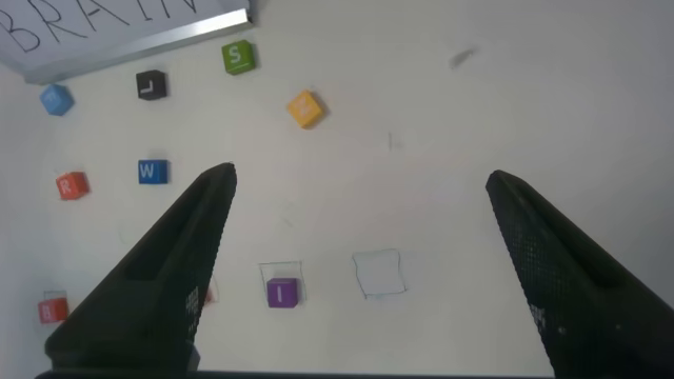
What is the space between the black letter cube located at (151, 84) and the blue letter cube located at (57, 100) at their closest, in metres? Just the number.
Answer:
0.12
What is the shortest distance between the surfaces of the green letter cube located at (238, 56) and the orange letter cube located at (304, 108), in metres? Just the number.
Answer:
0.06
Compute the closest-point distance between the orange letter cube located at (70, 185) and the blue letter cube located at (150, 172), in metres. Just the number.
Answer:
0.10
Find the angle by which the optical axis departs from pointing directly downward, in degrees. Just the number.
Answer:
14
